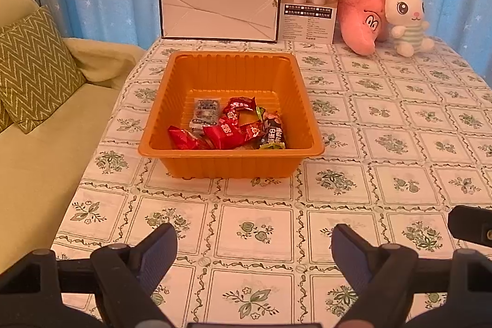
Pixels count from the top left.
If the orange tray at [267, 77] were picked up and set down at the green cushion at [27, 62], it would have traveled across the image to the left.
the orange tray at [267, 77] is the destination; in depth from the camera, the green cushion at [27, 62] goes closer
